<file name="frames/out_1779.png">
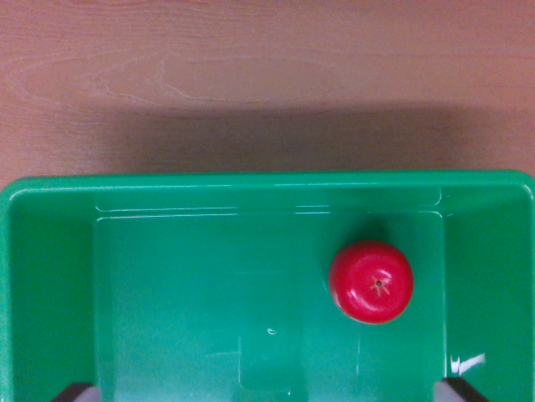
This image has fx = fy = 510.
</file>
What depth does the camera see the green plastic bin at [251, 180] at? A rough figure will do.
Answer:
376 mm
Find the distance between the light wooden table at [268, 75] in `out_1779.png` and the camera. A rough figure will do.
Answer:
504 mm
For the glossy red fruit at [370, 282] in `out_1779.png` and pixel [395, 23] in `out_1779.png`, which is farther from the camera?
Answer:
Pixel [395, 23] in `out_1779.png`
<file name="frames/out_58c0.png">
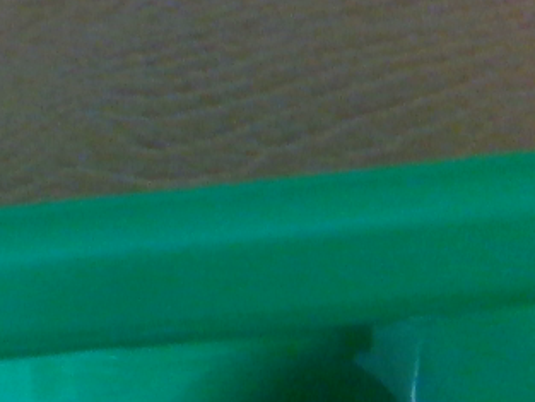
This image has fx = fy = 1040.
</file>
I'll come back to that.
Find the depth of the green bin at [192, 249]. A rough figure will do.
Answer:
90 mm
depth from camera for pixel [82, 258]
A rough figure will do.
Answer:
89 mm
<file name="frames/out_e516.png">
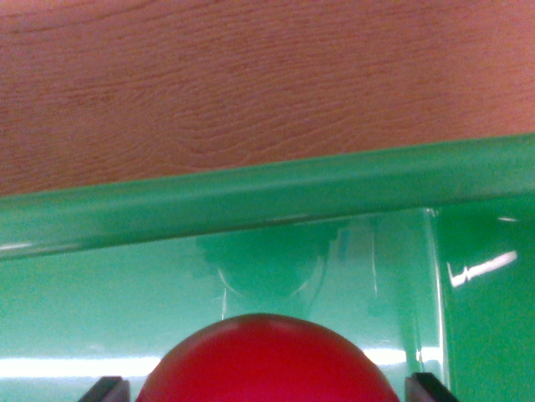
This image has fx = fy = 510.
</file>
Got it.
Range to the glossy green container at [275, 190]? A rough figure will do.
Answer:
107 mm
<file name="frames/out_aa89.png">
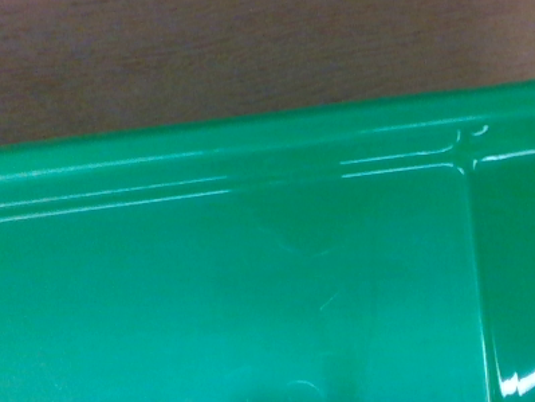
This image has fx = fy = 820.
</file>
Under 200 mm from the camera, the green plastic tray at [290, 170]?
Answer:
No
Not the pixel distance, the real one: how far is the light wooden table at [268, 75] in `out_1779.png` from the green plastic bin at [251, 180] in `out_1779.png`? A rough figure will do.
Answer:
169 mm
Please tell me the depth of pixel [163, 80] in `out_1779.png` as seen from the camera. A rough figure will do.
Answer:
502 mm
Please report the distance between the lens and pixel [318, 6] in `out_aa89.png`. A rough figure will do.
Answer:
392 mm
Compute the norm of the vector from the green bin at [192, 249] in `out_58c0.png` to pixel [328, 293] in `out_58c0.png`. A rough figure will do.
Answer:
13 mm
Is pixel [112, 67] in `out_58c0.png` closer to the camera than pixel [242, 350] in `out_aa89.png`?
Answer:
Yes
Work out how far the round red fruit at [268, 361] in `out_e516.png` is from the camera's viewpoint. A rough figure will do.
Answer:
114 mm
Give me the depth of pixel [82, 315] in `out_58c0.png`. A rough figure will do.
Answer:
89 mm
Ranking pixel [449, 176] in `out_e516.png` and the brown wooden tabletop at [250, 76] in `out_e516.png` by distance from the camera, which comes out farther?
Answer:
The brown wooden tabletop at [250, 76] in `out_e516.png`
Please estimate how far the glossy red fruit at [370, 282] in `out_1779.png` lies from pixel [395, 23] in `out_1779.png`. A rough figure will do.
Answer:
257 mm
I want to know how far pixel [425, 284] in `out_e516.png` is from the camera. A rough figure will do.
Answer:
240 mm
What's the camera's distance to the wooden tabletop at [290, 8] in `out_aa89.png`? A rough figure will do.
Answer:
393 mm
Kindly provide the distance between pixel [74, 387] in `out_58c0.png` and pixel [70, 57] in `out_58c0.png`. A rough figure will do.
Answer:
69 mm
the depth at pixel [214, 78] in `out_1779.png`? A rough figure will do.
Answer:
503 mm
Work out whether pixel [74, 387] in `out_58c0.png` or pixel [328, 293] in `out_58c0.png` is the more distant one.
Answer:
Pixel [74, 387] in `out_58c0.png`
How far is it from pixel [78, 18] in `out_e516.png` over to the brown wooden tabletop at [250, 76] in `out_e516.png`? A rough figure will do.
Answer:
77 mm
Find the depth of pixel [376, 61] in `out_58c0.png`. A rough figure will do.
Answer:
220 mm
